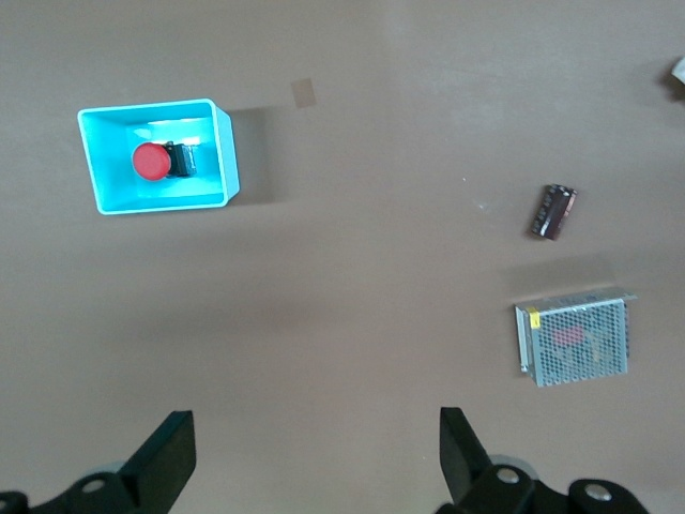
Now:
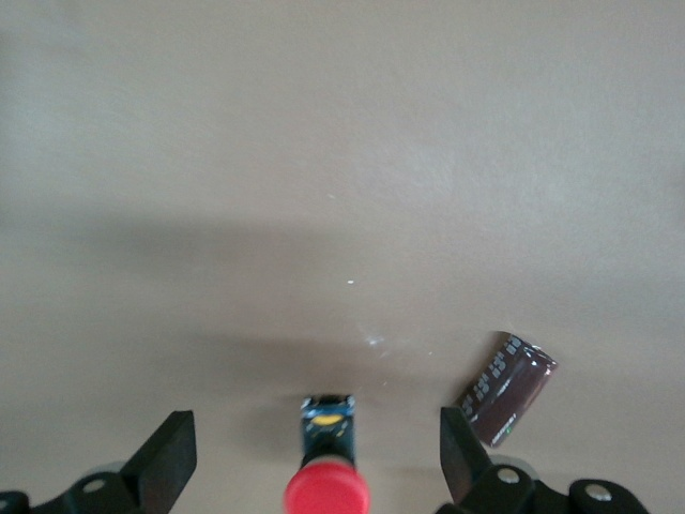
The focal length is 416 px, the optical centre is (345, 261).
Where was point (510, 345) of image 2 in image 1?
[551, 189]
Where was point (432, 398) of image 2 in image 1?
[518, 227]
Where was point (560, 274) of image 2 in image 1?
[571, 147]
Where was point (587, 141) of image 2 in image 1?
[570, 75]
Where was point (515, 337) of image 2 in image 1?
[553, 185]
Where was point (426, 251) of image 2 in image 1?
[498, 153]
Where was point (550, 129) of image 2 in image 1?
[549, 74]
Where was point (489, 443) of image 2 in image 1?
[552, 238]
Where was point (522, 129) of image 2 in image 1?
[534, 78]
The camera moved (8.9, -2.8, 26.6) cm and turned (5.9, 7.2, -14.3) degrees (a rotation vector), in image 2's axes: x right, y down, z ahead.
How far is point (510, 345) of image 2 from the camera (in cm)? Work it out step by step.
Match in image 1: (551, 189)
Lens distortion: small
With the camera's turn undone = (551, 189) rotated by (-5.9, -7.2, 14.3) degrees = (494, 278)
Disparity in y = 278 - 345 = -67 px
Pixels from centre = 278 - 261 = 17 px
Depth = (focal length × move down - pixels from centre × move ahead) / disparity = (416 × (-2.8) - 17 × 26.6) / (-67) = (-1164.8 - 452.2) / (-67) = -1617 / (-67) = 24.1 cm
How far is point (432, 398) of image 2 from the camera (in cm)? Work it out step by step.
Match in image 1: (518, 227)
Lens distortion: small
With the camera's turn undone = (518, 227) rotated by (-5.9, -7.2, 14.3) degrees = (458, 306)
Disparity in y = 306 - 398 = -92 px
Pixels from centre = 306 - 261 = 45 px
Depth = (focal length × move down - pixels from centre × move ahead) / disparity = (416 × (-2.8) - 45 × 26.6) / (-92) = (-1164.8 - 1197) / (-92) = -2361.8 / (-92) = 25.7 cm
